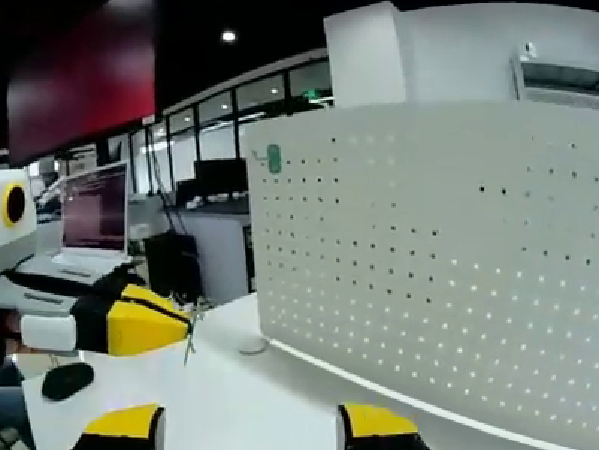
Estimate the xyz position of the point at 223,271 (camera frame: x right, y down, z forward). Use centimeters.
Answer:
(-60.3, 36.7, 243.9)

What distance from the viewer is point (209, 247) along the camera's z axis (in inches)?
97.88

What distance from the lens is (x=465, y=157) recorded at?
0.935 feet

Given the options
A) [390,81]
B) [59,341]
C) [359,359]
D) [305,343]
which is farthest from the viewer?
[390,81]

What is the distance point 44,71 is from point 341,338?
953 mm

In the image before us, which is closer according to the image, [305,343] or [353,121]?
[353,121]

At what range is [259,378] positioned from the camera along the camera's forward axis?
429 millimetres

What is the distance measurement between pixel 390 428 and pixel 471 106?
299 millimetres

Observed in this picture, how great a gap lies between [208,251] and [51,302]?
247.1 cm

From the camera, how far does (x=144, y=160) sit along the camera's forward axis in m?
5.339

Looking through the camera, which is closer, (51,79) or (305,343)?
(305,343)

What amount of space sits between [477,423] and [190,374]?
16.85 inches

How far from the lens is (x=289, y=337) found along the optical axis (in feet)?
1.639

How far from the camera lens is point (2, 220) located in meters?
0.118

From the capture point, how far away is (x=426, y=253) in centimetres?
33.1

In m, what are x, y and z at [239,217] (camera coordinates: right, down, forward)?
(-0.431, -0.056, 2.268)

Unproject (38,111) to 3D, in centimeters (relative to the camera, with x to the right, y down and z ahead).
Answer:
(-67.8, -33.9, 59.4)

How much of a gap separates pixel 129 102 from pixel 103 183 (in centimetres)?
27.0

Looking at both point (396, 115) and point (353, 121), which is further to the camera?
point (353, 121)

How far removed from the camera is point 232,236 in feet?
7.627

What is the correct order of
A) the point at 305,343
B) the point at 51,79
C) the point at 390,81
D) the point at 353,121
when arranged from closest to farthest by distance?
the point at 353,121 → the point at 305,343 → the point at 51,79 → the point at 390,81

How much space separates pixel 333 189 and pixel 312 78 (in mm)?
3777

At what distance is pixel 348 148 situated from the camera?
37.3 cm
